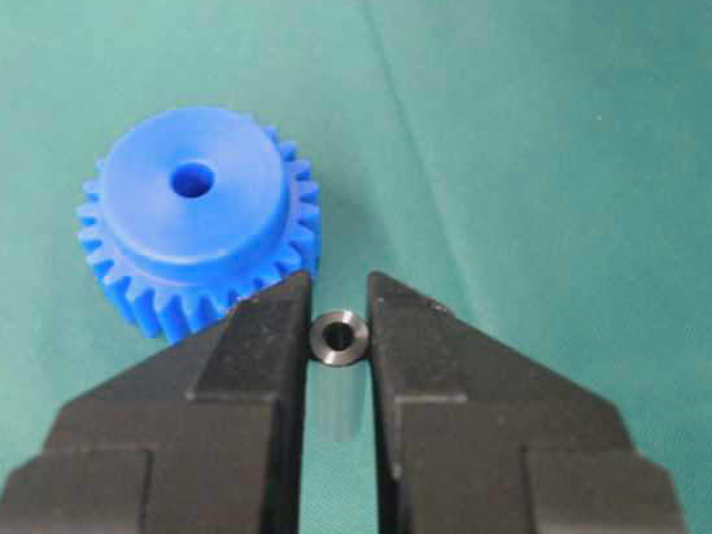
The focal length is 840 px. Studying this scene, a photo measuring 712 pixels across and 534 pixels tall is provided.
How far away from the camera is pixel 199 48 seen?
347mm

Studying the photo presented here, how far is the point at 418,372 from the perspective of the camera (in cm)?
10.5

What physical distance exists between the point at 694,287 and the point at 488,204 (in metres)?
0.078

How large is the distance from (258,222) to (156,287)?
3.8 cm

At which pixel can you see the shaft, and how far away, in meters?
(341, 337), 0.147 meters

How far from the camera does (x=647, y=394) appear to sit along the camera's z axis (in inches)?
10.97

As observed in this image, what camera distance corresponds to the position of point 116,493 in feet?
0.257

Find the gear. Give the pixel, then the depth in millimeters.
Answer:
(192, 217), 257 millimeters

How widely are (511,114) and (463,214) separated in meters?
0.051

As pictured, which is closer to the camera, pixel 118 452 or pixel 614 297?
pixel 118 452

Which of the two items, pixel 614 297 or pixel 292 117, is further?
pixel 292 117

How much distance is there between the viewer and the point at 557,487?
8.0 centimetres

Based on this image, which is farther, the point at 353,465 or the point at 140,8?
the point at 140,8

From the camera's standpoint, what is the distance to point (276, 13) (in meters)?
0.357

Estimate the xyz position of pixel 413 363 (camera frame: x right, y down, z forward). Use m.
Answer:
(0.007, 0.012, 0.108)

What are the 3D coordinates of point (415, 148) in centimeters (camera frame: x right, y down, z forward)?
(2.3, -4.6, 32.5)

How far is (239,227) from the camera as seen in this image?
0.840 ft

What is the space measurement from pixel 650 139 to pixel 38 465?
0.296m

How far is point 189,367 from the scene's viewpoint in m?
0.103
